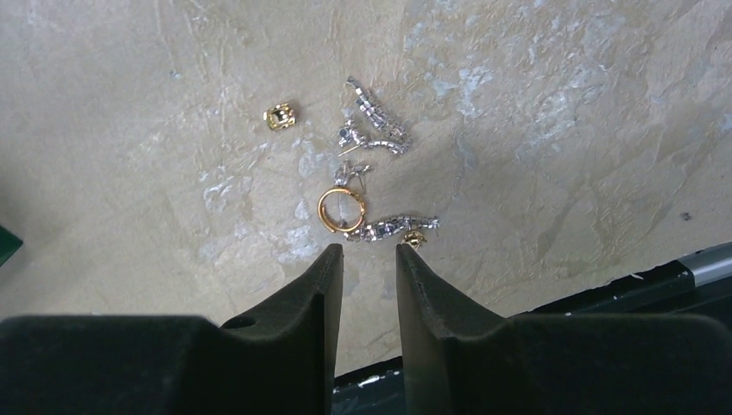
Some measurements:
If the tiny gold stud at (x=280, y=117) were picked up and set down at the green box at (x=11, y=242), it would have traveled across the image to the left.
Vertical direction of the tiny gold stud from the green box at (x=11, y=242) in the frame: up
